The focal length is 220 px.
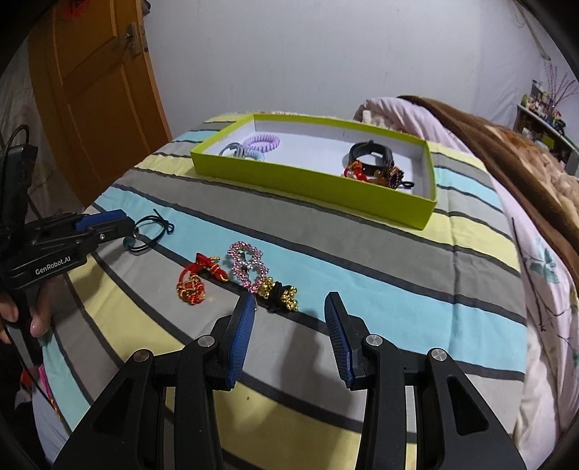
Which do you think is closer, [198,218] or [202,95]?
[198,218]

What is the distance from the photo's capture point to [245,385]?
0.112 m

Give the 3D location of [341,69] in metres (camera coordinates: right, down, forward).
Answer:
(0.300, -0.968, 0.942)

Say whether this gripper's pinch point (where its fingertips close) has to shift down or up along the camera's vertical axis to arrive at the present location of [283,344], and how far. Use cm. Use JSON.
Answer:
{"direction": "down", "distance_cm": 2.7}

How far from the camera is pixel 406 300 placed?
13.9 cm

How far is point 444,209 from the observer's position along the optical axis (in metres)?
0.195

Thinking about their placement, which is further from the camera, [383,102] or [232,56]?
[232,56]

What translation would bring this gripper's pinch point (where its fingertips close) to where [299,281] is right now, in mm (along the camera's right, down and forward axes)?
(7, -9, 29)

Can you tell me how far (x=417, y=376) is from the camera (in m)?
0.063

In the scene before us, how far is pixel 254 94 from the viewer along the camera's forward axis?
1.046m

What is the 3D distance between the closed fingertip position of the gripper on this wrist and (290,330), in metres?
0.020

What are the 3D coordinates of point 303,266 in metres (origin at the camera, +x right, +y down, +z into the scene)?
(0.011, 0.018, 0.166)

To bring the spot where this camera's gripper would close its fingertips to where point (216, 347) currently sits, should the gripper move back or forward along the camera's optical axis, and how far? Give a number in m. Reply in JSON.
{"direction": "back", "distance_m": 0.055}

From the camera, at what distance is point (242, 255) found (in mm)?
173

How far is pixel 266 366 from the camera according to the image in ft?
0.394

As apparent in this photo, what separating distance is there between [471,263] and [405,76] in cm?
141.2

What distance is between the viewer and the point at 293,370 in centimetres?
11.8

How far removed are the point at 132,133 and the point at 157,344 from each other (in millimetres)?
1170

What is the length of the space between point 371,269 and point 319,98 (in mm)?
1263

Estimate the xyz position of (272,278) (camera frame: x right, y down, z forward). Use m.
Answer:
(-0.011, 0.026, 0.161)

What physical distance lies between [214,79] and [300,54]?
495mm

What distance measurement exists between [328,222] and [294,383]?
133 millimetres

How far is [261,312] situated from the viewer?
145mm

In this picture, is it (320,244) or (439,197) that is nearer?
(320,244)

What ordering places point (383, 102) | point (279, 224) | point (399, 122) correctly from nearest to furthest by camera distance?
point (279, 224) → point (399, 122) → point (383, 102)

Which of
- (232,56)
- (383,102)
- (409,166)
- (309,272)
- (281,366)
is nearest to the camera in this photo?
(281,366)

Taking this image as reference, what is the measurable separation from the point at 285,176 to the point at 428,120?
46.9 cm
